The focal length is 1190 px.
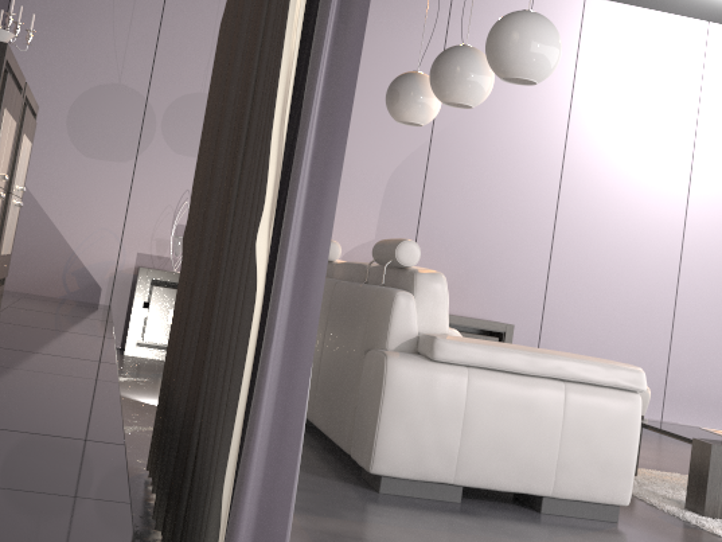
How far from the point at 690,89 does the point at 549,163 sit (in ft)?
4.12

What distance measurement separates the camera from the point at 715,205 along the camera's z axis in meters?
8.85

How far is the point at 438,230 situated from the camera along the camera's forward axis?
27.6 feet

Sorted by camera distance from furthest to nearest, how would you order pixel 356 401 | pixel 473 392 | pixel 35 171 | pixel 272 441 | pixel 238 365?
pixel 35 171 > pixel 356 401 > pixel 473 392 > pixel 272 441 > pixel 238 365

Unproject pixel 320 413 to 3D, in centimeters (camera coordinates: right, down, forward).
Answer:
(-16, 57, 489)

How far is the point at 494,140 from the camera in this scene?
8.48m

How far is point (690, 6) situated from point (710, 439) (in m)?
4.49

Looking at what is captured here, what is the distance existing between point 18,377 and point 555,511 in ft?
6.42

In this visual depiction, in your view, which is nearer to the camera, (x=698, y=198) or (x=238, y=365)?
(x=238, y=365)

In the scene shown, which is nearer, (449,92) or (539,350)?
(539,350)

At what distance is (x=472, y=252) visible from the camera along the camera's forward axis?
846cm

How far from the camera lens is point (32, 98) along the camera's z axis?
6.21 meters

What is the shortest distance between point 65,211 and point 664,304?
4.31m

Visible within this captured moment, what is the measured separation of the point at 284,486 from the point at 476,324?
5.71 metres

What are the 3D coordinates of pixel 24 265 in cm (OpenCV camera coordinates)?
(-220, -4, 783)

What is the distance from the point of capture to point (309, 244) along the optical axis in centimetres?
240

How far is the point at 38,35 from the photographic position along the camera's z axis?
7.80 metres

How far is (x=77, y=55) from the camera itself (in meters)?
7.86

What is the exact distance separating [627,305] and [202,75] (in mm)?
3463

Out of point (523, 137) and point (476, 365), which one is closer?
point (476, 365)

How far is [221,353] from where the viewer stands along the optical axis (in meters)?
2.21

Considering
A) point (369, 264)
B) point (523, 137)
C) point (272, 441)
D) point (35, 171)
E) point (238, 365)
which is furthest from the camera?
point (523, 137)

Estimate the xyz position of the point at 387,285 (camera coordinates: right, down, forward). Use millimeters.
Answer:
(104, 54, 4659)
